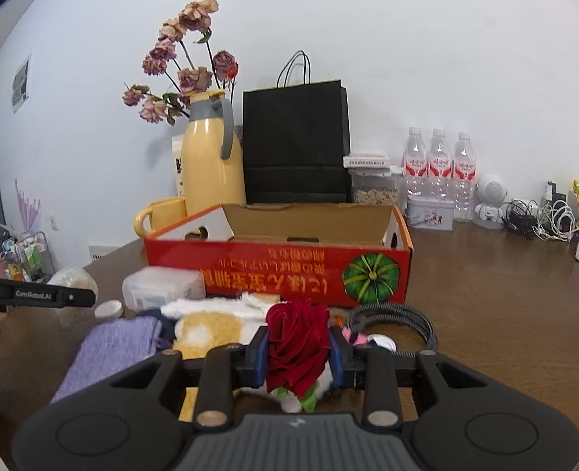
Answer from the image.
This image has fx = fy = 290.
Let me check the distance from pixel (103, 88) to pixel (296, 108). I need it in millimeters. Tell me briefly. Going straight from pixel (103, 88) to pixel (296, 108) covers 902 millimeters.
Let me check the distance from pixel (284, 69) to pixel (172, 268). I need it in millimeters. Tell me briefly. Going straight from pixel (284, 69) to pixel (172, 268) covers 630 millimeters.
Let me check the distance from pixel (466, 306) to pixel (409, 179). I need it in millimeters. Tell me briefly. Going straight from pixel (466, 306) to pixel (409, 179) covers 428 millimeters.
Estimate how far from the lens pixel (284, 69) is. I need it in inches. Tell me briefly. The distance from the camera to pixel (284, 69) is 27.9 inches.
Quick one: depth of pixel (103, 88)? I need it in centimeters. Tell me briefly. From the viewpoint of this photo, pixel (103, 88) is 92.3 centimeters away.
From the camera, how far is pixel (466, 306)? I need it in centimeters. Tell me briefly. Seen from the camera, pixel (466, 306) lies at a depth of 28.7 centimeters.
